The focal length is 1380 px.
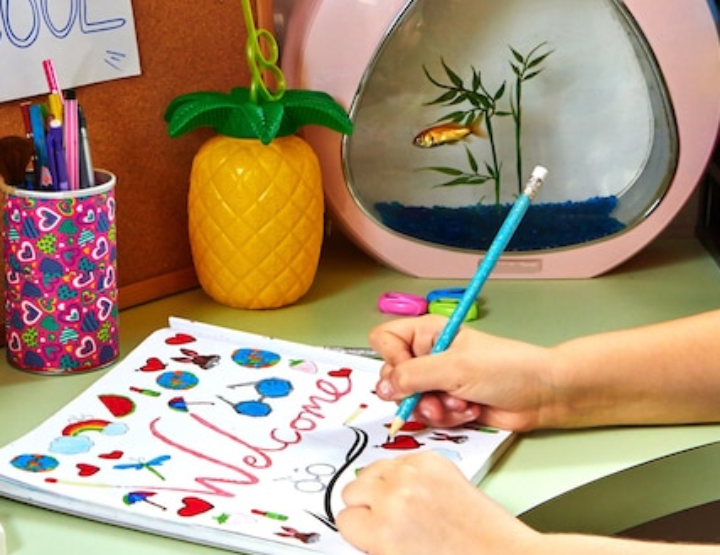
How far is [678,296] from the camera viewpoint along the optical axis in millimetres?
1053

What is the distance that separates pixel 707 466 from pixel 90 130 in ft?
1.60

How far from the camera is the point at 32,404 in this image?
2.78ft

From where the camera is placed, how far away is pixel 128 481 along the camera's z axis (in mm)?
717

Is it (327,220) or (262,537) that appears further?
(327,220)

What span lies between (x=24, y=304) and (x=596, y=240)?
0.46 metres

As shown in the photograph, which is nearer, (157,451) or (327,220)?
(157,451)

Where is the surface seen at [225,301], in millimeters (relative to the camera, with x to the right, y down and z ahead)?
(-101, 18, 1031)

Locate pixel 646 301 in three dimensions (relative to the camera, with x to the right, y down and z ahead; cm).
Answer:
(22, 2, 104)

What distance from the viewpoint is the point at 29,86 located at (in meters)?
0.95

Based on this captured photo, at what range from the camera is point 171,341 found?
35.8 inches

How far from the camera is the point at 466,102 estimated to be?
1.11 metres

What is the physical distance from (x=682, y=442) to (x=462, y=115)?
0.41 metres

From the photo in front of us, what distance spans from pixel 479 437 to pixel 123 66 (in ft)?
1.34

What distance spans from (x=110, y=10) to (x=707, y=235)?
536 millimetres

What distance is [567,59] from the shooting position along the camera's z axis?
1.11 meters

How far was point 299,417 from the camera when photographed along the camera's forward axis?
0.80 metres

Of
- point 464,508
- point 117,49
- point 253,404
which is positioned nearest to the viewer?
point 464,508

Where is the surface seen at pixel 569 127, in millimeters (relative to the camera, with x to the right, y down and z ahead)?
(170, -122, 1122)

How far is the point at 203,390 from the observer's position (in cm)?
84

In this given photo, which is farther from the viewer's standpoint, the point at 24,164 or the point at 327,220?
the point at 327,220

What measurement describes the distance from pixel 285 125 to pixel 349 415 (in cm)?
29

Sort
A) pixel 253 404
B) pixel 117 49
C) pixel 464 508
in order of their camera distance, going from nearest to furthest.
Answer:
pixel 464 508, pixel 253 404, pixel 117 49
